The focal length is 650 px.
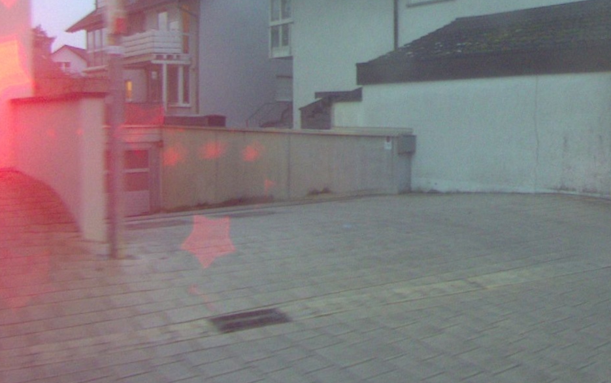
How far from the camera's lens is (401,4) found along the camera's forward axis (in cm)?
1848

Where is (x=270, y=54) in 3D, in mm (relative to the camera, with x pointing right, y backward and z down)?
(-1287, -24389, -4938)

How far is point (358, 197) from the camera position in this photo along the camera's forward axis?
12.8 meters

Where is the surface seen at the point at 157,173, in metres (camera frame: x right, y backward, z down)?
(-5.07, -23.85, -0.65)

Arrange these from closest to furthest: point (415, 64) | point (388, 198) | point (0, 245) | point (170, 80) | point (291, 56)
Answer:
point (0, 245) < point (388, 198) < point (415, 64) < point (291, 56) < point (170, 80)

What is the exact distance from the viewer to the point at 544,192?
36.7ft

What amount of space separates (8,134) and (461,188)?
7927 millimetres

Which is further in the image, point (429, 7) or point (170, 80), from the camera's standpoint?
point (170, 80)

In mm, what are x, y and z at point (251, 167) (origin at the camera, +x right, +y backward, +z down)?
(-1463, -18794, -661)

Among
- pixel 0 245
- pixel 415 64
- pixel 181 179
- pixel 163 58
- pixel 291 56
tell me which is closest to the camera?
pixel 0 245

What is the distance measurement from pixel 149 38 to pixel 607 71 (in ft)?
69.8

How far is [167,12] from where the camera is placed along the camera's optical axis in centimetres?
2923

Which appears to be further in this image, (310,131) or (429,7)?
(429,7)

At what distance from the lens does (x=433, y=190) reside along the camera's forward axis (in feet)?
44.3

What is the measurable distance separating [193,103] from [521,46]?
1944cm

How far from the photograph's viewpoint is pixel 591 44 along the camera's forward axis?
1030cm

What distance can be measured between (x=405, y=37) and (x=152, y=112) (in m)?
10.5

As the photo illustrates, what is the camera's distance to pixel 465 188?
12.8 m

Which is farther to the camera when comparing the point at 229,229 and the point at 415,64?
the point at 415,64

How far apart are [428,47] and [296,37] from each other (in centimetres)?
955

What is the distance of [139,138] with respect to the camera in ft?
76.5

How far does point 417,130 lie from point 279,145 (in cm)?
491

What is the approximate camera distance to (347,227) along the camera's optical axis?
7.75m
